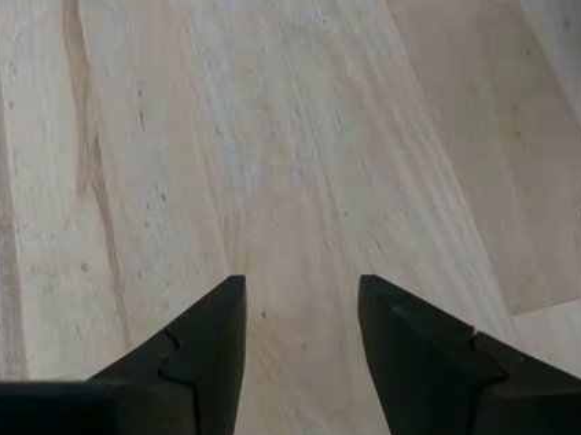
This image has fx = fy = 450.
Assess if the point at x=162, y=239 is at a larger distance from the camera than the point at x=455, y=325. -> yes
Quick one: depth of the point at x=105, y=81 in centimeters? Tell me briefly. -> Estimated at 20.1 cm.
Does the point at x=32, y=314 fall at a range of less than 29 cm from the camera? -> yes
What depth would a depth sensor at the camera report for the point at x=423, y=264 in centimeters? Answer in a sentence. -> It's about 16.4 cm away.
Estimate the real-world distance between the point at x=162, y=239 and the point at x=32, y=314. (in centimeters) Tell me briefly. -> Straight line: 6.6 cm.
Estimate, in the real 3D scene, the distance from the point at x=105, y=81 to the point at x=274, y=345. (in centimeters) Tell me briefly. -> Just about 14.2 cm.
